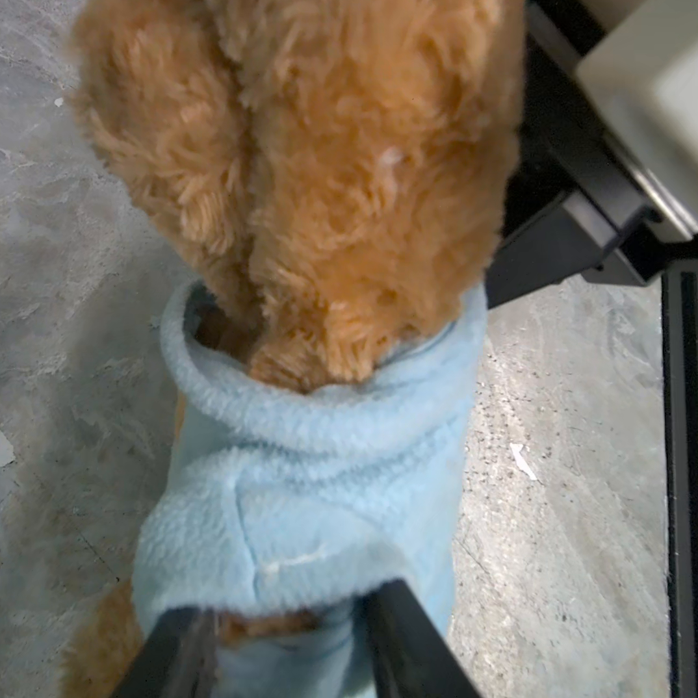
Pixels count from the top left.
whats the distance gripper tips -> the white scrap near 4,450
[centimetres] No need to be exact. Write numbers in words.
Twenty-five centimetres
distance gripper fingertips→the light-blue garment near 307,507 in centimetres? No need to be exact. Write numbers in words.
Two centimetres
